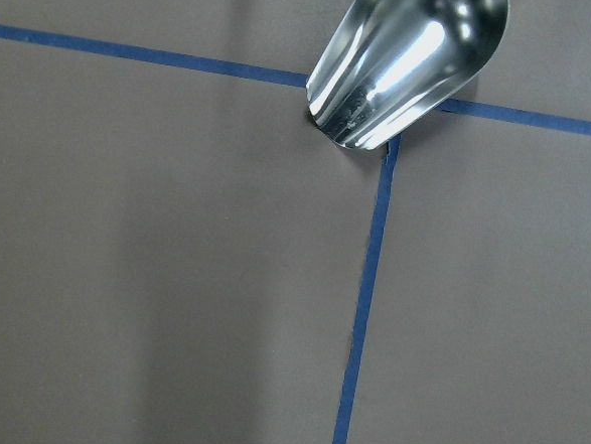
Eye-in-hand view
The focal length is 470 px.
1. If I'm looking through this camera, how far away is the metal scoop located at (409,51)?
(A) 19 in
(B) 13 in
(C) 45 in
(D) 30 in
B
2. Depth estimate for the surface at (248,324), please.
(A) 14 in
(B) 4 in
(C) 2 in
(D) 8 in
A
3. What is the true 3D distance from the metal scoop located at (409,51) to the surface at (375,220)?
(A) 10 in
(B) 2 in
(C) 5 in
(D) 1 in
C
